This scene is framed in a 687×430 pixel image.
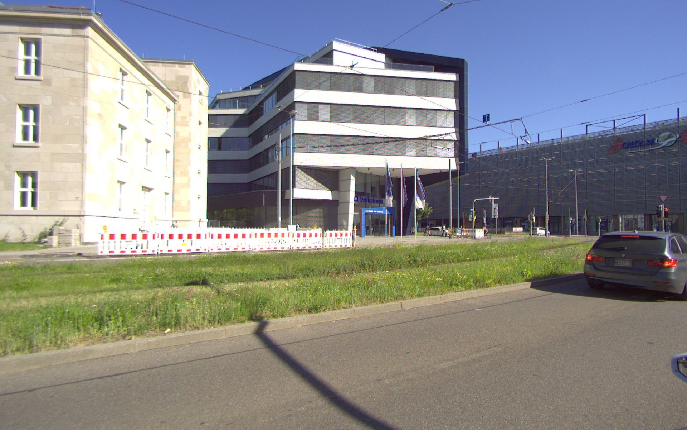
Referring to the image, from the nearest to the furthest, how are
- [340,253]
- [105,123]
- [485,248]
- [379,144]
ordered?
[340,253] → [485,248] → [105,123] → [379,144]

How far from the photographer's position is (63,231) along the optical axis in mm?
18497

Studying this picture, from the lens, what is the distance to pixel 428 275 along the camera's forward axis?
7970 millimetres

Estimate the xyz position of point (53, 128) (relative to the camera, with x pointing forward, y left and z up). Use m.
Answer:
(19.24, 15.98, 4.65)

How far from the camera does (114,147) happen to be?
2235 cm

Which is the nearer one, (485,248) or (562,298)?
(562,298)

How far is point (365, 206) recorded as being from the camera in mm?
44469

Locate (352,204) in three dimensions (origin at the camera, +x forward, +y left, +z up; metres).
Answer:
(43.95, -0.74, 1.53)

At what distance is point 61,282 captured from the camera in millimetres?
7219

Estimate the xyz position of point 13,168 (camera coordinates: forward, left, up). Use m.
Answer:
(18.97, 17.89, 2.55)

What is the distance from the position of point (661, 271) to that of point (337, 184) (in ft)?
129

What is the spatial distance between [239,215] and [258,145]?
36.8 feet

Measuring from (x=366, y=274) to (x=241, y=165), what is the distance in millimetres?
53602

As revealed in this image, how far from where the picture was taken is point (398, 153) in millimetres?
43734

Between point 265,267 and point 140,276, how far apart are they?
2.94 meters

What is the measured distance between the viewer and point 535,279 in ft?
29.0

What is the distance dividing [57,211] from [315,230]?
1396 cm

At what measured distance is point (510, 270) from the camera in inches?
365

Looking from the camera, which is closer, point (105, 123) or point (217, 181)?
point (105, 123)

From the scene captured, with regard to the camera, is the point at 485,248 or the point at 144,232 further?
the point at 485,248

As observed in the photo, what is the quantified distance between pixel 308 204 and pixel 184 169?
16624mm

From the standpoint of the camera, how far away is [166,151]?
101 ft

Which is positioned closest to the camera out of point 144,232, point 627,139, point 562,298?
point 562,298
